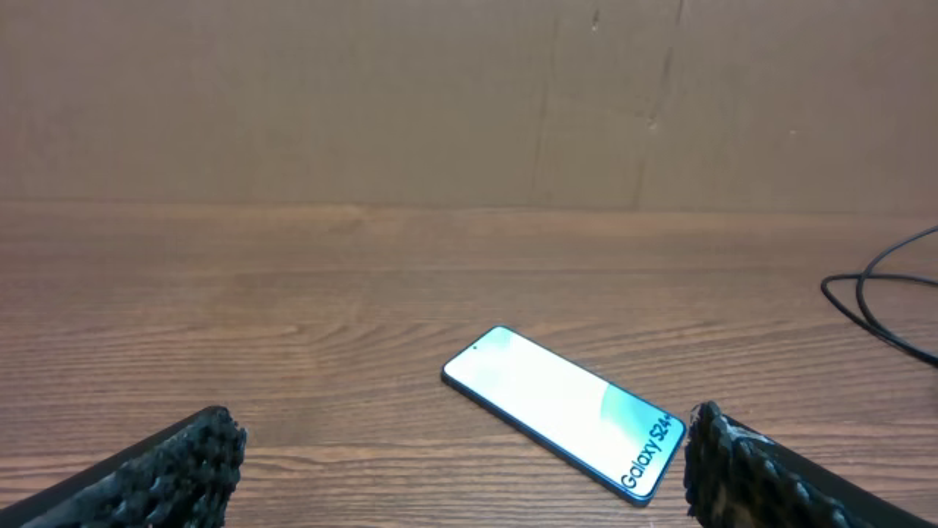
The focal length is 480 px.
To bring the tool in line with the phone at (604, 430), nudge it right.
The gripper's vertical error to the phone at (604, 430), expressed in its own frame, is 15.8 cm down.
